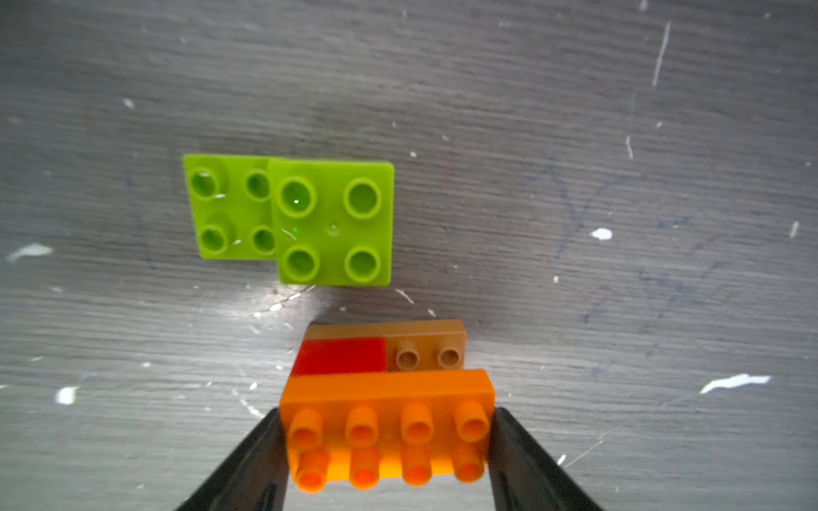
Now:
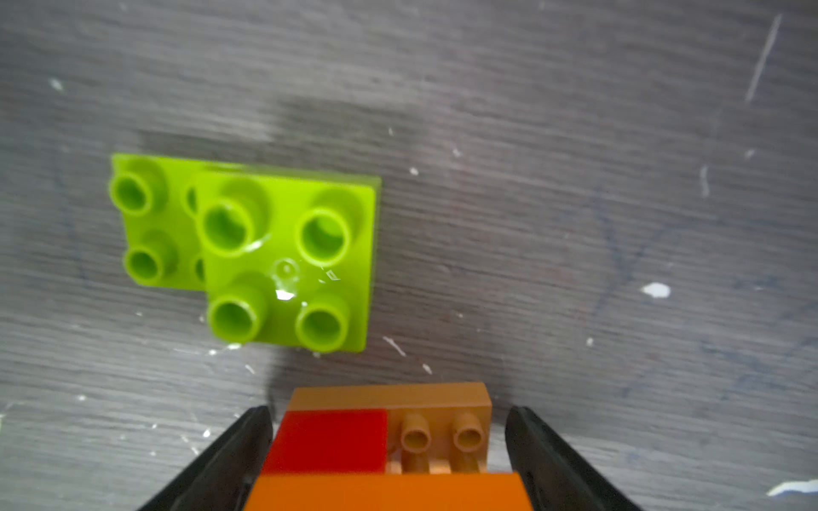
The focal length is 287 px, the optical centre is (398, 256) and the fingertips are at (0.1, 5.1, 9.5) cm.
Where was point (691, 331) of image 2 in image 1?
[630, 265]
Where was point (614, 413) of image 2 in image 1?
[579, 336]
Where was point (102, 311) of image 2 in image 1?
[164, 287]
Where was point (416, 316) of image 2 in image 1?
[421, 269]
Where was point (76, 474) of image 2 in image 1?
[141, 434]
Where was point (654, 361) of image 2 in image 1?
[605, 291]
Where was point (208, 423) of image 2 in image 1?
[255, 376]
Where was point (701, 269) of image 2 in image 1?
[632, 215]
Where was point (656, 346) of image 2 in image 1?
[605, 278]
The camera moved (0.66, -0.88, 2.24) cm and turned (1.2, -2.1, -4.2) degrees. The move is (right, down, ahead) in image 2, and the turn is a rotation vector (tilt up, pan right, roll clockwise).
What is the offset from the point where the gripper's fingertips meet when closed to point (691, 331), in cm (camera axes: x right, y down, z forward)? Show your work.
Same point in image 1: (630, 265)
Lens distortion: small
With the camera's turn undone = (630, 265) rotated by (-1.2, 2.1, 4.2) degrees = (647, 289)
Shift in x = 647 - 691 = -44 px
Pixels from centre = 647 - 398 = 249 px
Depth = (focal length · move right - pixels from centre · move ahead) / shift = (287 · 0.66 - 249 · 2.24) / (-44) = (189.42 - 557.76) / (-44) = -368.34 / (-44) = 8.4 cm
Right of the camera = (x - centre x) · depth / focal length = (691 - 398) · 8.4 / 287 = 8.6 cm
Down from the camera = (y - centre y) · depth / focal length = (331 - 256) · 8.4 / 287 = 2.2 cm
From the fingertips = (right, down, depth) - fingertips = (8.6, 2.2, 8.4) - (0.1, 5.1, 9.5) = (8.5, -2.9, -1.1) cm
Between the fingers? no
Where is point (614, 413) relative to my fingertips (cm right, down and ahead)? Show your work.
Same point in image 1: (579, 336)
Lens distortion: small
With the camera's turn undone = (579, 336) rotated by (-1.2, 2.1, 4.2) degrees = (588, 358)
Shift in y = 358 - 413 = -55 px
Pixels from centre = 358 - 256 = 102 px
Depth = (focal length · move down - pixels from centre · move ahead) / shift = (287 · (-0.88) - 102 · 2.24) / (-55) = (-252.56 - 228.48) / (-55) = -481.04 / (-55) = 8.7 cm
Right of the camera ≈ 6.6 cm
Down from the camera ≈ 4.5 cm
From the fingertips = (right, down, depth) - fingertips = (6.6, 4.5, 8.7) - (0.1, 5.1, 9.5) = (6.5, -0.6, -0.8) cm
Between the fingers? no
